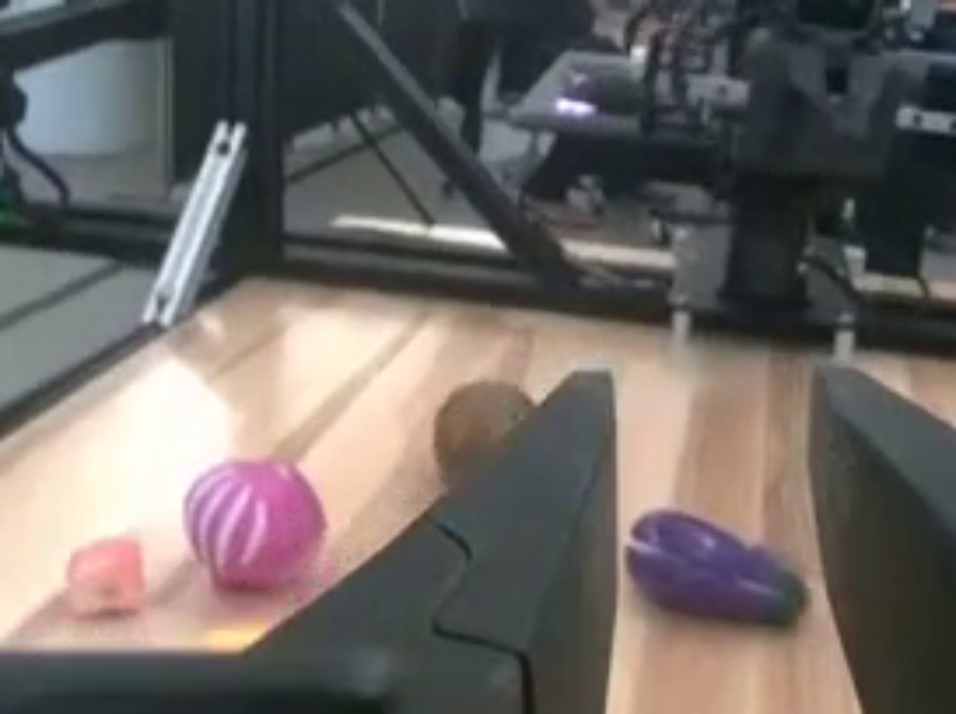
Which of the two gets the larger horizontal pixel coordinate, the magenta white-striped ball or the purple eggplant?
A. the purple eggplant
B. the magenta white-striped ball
A
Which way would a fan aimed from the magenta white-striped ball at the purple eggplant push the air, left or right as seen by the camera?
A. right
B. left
A
